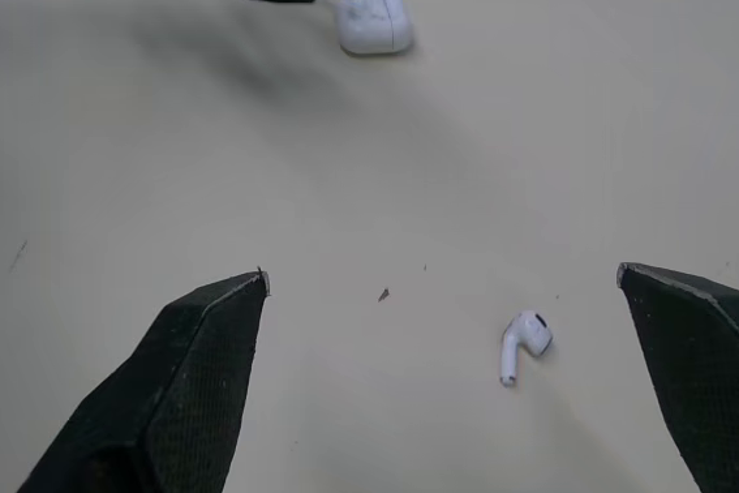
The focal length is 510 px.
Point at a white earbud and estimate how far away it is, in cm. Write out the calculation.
Pixel: (528, 330)
Edges: (500, 366), (542, 320)
Size in pixels = sqrt((542 - 500)^2 + (366 - 320)^2) = 62 px
Actual size: about 2.6 cm
Distance = focal length * actual size / size in pixels = 510 * 2.6 / 62 = 21.4 cm
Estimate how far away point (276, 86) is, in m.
0.300
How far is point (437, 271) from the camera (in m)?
0.232
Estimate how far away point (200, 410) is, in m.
0.070
